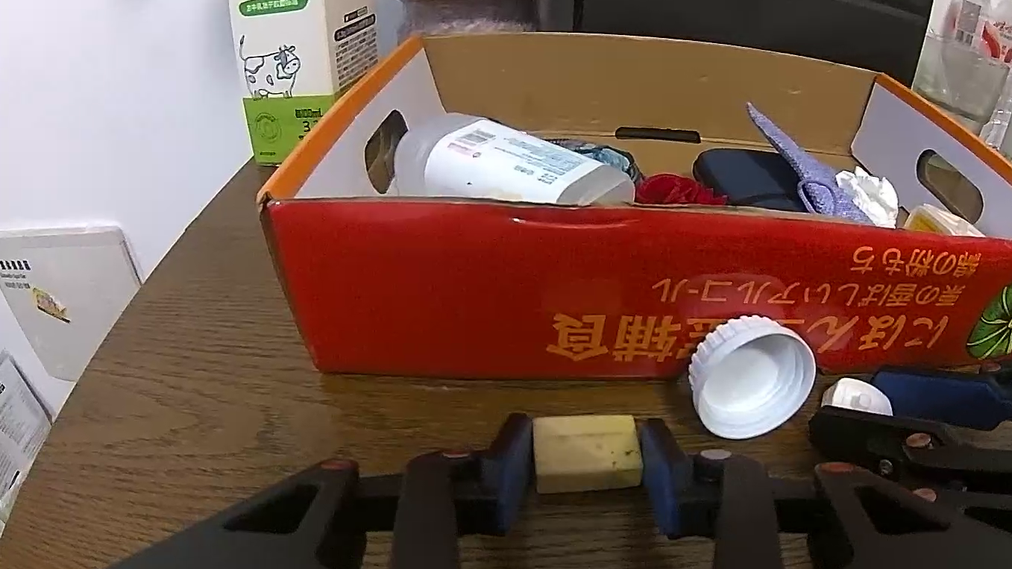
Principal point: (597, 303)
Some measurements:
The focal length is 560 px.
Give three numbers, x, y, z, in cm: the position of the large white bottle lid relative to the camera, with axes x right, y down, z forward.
(5.4, 3.0, 17.5)

